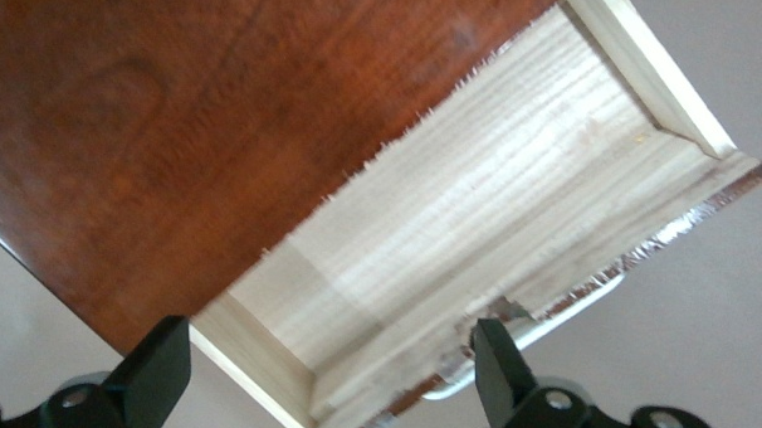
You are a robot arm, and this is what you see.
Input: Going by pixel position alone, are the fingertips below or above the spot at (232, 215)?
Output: below
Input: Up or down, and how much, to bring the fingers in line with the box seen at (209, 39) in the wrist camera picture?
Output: 112mm up
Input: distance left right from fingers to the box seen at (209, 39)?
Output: 62mm to the left
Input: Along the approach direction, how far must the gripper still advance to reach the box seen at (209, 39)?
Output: 73mm
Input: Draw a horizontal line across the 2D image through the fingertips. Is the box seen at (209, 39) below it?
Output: no
